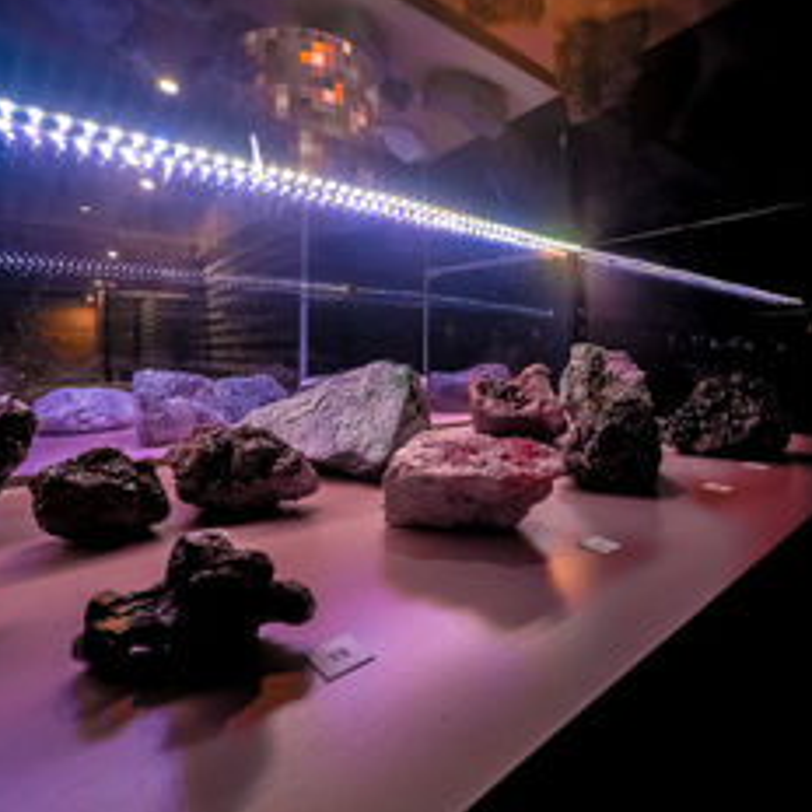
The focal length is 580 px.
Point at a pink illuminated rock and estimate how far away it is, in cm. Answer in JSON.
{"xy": [467, 481], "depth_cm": 32.6}
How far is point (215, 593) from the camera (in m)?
0.209
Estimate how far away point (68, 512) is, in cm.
30.8
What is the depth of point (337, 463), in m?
0.457
